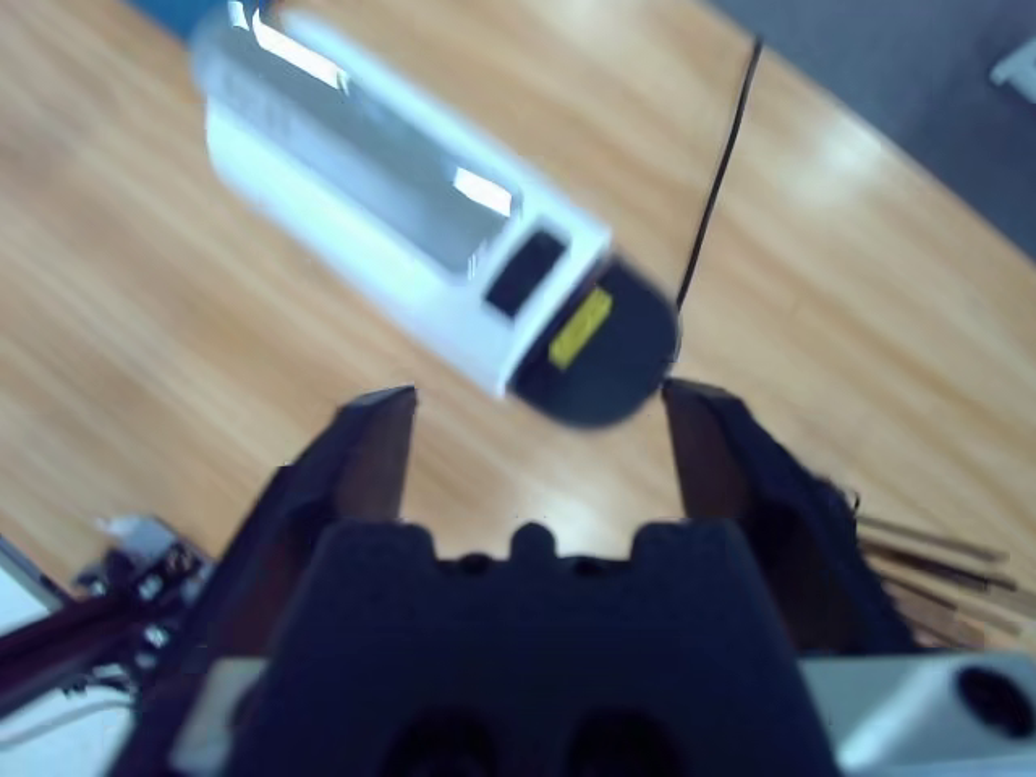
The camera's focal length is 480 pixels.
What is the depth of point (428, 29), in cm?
44.0
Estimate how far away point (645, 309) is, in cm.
27.2
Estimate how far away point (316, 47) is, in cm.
22.3
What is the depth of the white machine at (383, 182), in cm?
23.3
